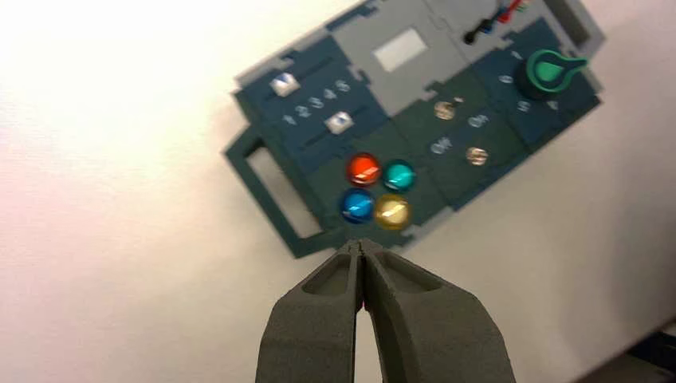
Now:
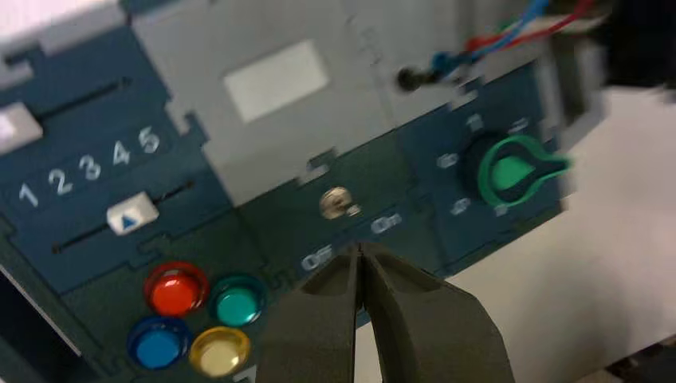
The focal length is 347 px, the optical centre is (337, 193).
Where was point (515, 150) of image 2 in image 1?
[546, 58]
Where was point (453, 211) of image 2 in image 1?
[521, 109]
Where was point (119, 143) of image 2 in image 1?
[327, 88]
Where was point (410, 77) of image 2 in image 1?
[470, 36]
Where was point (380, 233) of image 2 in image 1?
[476, 127]
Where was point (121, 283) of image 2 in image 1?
[334, 167]
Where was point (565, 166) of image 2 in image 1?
[585, 62]
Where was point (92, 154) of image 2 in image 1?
[315, 96]
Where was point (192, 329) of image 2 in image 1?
[375, 196]
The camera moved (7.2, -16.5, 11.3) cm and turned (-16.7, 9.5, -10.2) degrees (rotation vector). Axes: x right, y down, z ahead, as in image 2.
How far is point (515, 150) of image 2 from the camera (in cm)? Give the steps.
In image 1: (546, 58)
Lens distortion: small
Without the rotation = (546, 58) rotated by (16.7, -9.5, 10.2) degrees = (528, -17)
Disparity in y = -17 - 150 = -167 px
Pixels from centre = -17 - 193 = -210 px
Depth = (focal length · move down - pixels from centre · move ahead) / disparity = (347 · (-16.5) - (-210) · 11.3) / (-167) = (-5725.5 - (-2373)) / (-167) = -3352.5 / (-167) = 20.1 cm
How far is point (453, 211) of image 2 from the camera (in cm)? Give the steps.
In image 1: (521, 109)
Lens distortion: small
Without the rotation = (521, 109) rotated by (16.7, -9.5, 10.2) degrees = (488, 34)
Disparity in y = 34 - 211 = -177 px
Pixels from centre = 34 - 193 = -159 px
Depth = (focal length · move down - pixels from centre · move ahead) / disparity = (347 · (-16.5) - (-159) · 11.3) / (-177) = (-5725.5 - (-1796.7)) / (-177) = -3928.8 / (-177) = 22.2 cm
